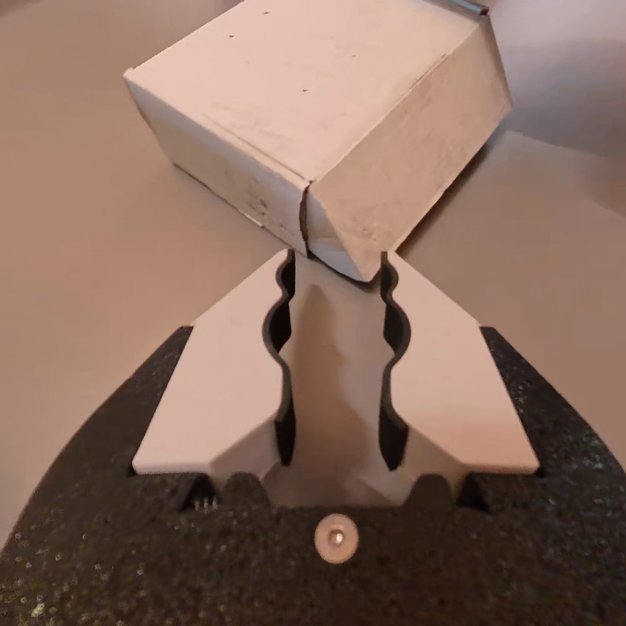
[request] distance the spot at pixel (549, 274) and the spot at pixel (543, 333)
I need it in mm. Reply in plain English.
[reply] About 34 mm apart.
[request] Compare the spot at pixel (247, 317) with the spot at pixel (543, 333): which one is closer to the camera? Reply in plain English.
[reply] The spot at pixel (247, 317), it seems.
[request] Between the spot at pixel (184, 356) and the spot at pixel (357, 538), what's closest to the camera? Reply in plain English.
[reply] Should be the spot at pixel (357, 538).
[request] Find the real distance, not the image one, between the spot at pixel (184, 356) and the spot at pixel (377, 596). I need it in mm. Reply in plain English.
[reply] 63 mm or so.
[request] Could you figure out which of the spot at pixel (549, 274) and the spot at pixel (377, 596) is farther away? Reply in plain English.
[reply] The spot at pixel (549, 274) is farther.
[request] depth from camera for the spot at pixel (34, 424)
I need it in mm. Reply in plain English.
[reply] Estimated at 160 mm.
